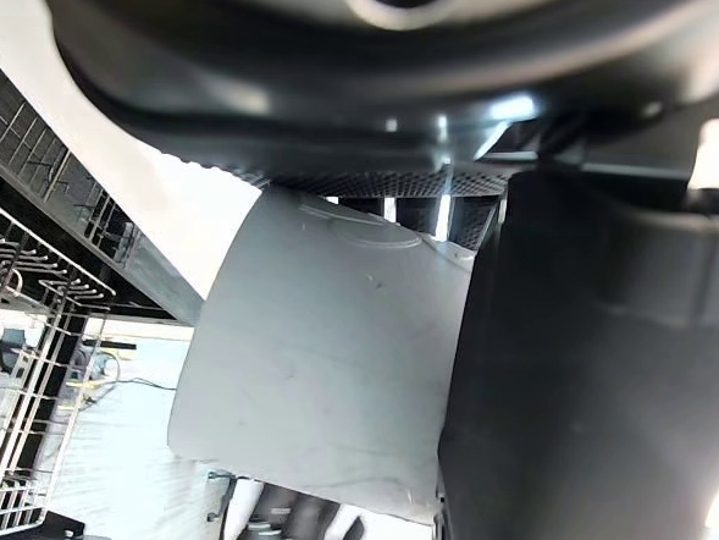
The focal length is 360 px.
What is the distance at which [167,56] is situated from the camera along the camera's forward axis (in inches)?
2.06

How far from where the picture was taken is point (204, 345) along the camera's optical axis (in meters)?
0.061

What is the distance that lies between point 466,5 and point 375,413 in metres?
0.057

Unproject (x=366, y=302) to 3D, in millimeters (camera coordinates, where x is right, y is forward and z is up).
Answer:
(1, 65, -6)

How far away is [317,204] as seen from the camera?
7.2 cm

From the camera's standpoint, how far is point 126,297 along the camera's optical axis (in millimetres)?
583

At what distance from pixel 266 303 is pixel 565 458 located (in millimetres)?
48

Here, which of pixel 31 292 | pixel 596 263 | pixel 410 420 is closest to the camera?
pixel 596 263

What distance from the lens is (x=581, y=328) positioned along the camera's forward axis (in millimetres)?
37

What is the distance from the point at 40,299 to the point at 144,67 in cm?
67.0

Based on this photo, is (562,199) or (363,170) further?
(363,170)

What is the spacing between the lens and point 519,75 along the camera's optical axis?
0.151 ft

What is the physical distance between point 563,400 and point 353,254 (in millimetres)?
41

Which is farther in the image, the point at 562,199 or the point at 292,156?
the point at 292,156

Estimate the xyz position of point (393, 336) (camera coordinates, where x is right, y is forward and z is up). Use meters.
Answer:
(0.006, 0.063, -0.012)

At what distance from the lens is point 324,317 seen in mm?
63

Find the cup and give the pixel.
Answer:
[320,375]

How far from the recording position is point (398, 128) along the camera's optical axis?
0.054 meters
